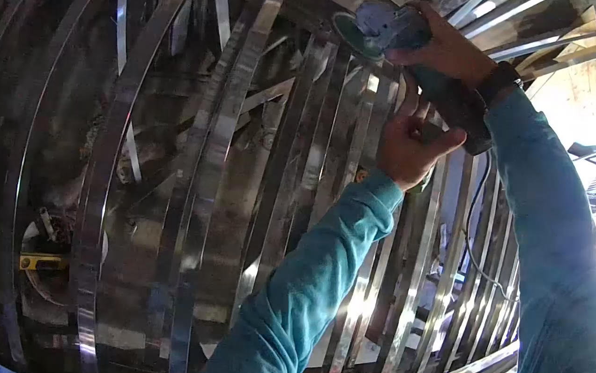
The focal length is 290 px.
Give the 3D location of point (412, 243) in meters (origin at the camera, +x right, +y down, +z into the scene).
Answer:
(0.204, 0.103, 0.482)

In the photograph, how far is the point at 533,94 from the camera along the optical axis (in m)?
1.443

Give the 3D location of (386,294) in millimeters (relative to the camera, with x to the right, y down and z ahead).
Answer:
(162, 202, 493)

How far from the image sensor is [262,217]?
432 mm

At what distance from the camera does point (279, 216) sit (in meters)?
0.409

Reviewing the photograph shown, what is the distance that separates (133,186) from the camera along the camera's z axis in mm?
1013

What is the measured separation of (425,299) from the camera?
509mm

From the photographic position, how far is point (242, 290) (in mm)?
415

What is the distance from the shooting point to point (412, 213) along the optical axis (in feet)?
1.588

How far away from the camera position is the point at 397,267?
490 millimetres

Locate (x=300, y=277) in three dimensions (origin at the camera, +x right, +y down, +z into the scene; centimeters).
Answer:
(0.2, 9.9, 30.4)

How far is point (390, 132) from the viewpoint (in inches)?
13.56
